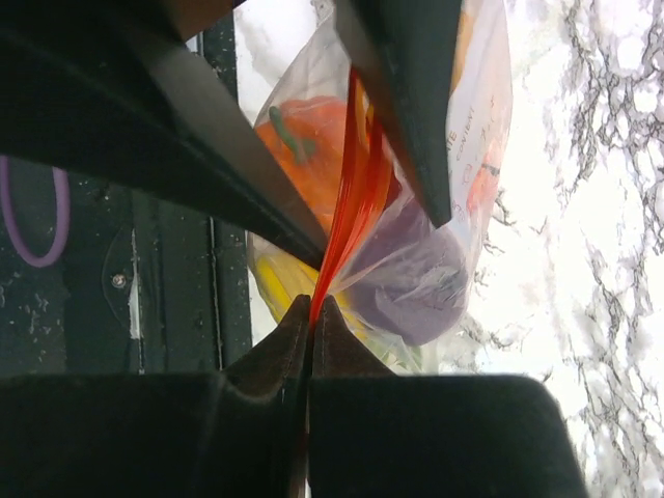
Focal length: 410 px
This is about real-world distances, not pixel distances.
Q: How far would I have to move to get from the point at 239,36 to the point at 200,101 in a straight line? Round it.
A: Roughly 33 centimetres.
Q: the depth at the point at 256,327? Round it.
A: Approximately 34 centimetres.
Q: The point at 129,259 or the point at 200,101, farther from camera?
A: I think the point at 129,259.
